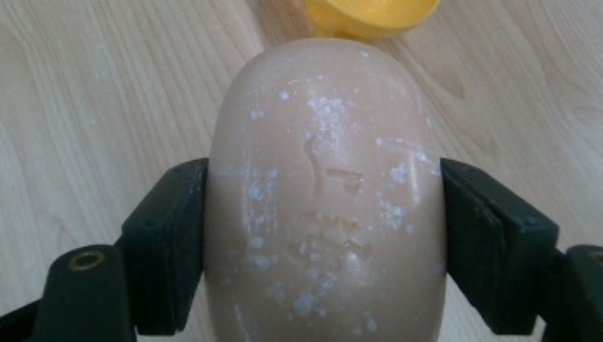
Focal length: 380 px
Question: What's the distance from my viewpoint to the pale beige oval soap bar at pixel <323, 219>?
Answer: 7 centimetres

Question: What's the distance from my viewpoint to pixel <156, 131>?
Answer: 20 centimetres

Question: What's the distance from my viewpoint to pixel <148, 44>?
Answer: 21 centimetres

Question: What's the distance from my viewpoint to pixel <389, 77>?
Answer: 8 centimetres

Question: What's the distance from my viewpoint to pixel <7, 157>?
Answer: 19 centimetres

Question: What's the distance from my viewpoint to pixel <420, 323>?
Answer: 7 centimetres

